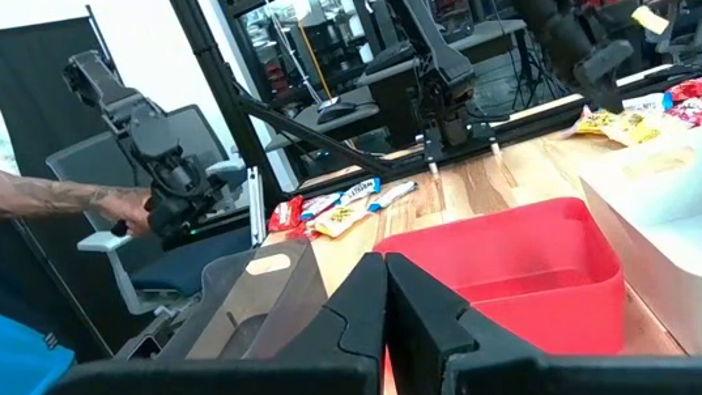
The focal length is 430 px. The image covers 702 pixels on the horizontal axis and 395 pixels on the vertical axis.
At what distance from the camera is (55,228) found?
6.623ft

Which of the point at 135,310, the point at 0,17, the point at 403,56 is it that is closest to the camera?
the point at 403,56

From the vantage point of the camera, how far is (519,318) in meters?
0.28

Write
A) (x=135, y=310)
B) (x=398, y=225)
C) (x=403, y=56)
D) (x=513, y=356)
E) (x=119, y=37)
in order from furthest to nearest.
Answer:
(x=119, y=37)
(x=135, y=310)
(x=403, y=56)
(x=398, y=225)
(x=513, y=356)

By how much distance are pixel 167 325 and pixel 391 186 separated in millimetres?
416

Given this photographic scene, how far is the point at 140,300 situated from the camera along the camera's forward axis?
1.69 metres

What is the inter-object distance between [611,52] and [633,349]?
0.33 metres

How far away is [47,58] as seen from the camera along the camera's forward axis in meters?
2.06

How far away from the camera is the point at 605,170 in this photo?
1.221ft

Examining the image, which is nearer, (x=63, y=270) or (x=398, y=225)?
(x=398, y=225)

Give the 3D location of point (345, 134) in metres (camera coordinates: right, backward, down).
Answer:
(-0.015, -1.219, -0.182)

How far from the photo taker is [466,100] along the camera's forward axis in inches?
28.02

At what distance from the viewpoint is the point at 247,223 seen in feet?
2.79

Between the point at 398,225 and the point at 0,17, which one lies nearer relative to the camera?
the point at 398,225

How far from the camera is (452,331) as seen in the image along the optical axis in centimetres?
6.6

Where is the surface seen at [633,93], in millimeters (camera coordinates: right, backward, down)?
(461, -689, -170)

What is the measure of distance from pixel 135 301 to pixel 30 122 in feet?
3.46

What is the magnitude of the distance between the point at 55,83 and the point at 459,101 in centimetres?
218.7

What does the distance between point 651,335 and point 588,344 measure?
0.05 metres

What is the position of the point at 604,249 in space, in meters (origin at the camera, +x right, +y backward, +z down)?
(0.174, -0.291, 0.036)

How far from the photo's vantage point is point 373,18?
231.8cm

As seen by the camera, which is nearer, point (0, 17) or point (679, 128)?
point (679, 128)

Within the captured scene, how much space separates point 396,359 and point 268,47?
3.88m
